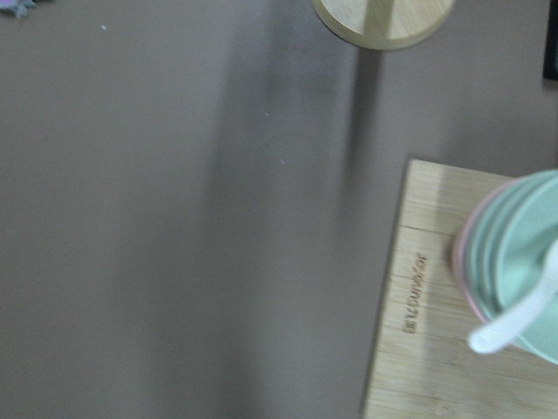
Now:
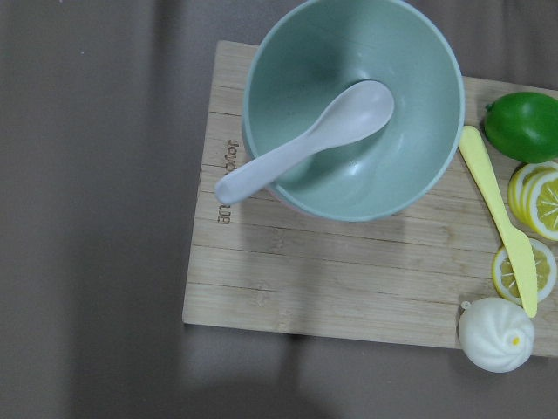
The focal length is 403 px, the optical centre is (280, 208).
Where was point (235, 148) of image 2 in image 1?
[423, 262]
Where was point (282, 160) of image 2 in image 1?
[528, 312]
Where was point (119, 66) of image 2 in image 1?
[317, 176]
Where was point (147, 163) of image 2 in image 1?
[337, 268]
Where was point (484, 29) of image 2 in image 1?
out of view
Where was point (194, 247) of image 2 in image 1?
[380, 353]
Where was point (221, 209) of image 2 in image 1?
[407, 319]
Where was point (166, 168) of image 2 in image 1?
[355, 274]
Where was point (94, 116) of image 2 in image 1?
[292, 221]
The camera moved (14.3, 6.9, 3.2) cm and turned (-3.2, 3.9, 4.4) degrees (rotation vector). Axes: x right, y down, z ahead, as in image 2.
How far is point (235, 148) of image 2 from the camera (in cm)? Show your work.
Same point in image 1: (423, 262)
Lens distortion: small
Corrected for the turn = (423, 262) rotated by (3.2, -3.9, -4.4) degrees = (395, 229)
Shift in x = 395 − 235 = 160 px
Pixels from centre = 395 − 280 = 115 px
Depth = (focal length × move right − pixels from centre × move ahead) / shift = (403 × 14.3 − 115 × 3.2) / 160 = (5762.9 − 368) / 160 = 5394.9 / 160 = 33.7 cm
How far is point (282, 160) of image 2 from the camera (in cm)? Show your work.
Same point in image 1: (528, 312)
Lens distortion: small
Corrected for the turn = (528, 312) rotated by (3.2, -3.9, -4.4) degrees = (495, 268)
Shift in x = 495 − 282 = 213 px
Pixels from centre = 495 − 280 = 215 px
Depth = (focal length × move right − pixels from centre × move ahead) / shift = (403 × 14.3 − 215 × 3.2) / 213 = (5762.9 − 688) / 213 = 5074.9 / 213 = 23.8 cm
